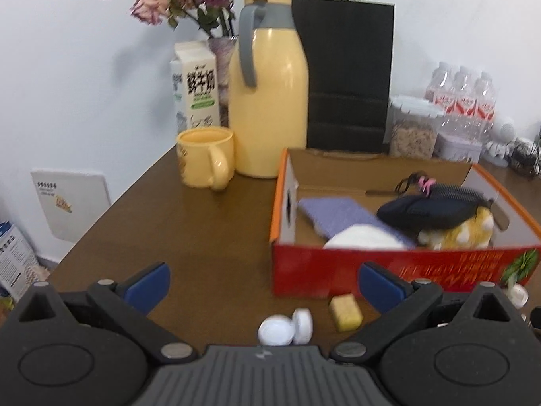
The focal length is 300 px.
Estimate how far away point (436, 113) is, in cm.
51.1
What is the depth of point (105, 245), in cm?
35.0
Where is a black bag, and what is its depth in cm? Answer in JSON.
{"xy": [347, 37], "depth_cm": 51.4}
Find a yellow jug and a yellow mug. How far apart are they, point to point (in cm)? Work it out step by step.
Yellow jug: at (267, 65), depth ≈ 42.8 cm
Yellow mug: at (206, 150), depth ≈ 44.9 cm
Offset in the image plane ≈ 16.0 cm
Depth offset = 44.9 − 42.8 = 2.1 cm
Total distance = √(offset in the image plane² + depth offset²) = √(16.0² + 2.1²) = 16.1 cm
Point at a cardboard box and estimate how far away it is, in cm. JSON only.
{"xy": [305, 270], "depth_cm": 25.5}
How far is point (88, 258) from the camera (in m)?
0.324
